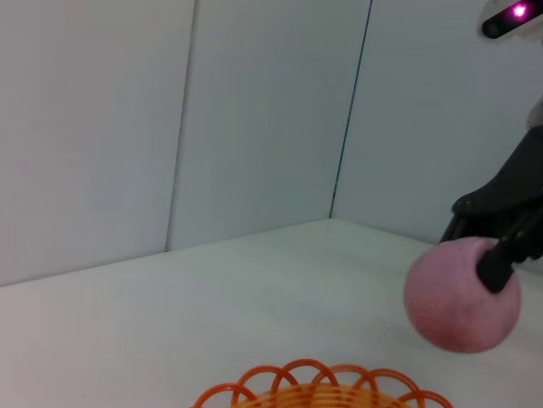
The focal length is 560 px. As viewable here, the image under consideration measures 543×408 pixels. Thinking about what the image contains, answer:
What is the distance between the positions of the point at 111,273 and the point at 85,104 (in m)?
0.159

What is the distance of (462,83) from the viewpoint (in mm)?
760

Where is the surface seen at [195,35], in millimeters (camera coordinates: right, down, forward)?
(-74, -166, 553)

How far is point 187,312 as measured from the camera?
469mm

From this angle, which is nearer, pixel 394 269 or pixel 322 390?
pixel 322 390

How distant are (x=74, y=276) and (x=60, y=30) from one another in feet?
0.702

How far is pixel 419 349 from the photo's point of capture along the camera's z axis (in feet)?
1.537

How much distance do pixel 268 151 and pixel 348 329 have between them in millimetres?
287

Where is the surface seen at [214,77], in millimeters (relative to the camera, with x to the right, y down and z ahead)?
(-60, -133, 590)

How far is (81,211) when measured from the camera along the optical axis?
0.508 meters

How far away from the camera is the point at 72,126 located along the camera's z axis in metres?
0.474

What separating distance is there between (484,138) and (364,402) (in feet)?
1.751

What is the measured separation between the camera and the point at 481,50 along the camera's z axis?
2.436 feet

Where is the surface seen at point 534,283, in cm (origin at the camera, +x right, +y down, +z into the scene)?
(32.3, 9.9, 70.8)

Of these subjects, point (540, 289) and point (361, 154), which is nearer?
point (540, 289)

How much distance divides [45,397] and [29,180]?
19.7cm

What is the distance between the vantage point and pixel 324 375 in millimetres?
325

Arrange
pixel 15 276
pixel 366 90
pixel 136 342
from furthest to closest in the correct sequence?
1. pixel 366 90
2. pixel 15 276
3. pixel 136 342

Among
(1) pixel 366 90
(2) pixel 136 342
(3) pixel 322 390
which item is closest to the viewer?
(3) pixel 322 390

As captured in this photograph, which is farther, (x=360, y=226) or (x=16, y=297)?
(x=360, y=226)

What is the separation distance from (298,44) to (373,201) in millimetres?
275

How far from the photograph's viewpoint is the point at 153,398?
0.342 metres

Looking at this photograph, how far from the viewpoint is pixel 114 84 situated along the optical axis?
49.5cm
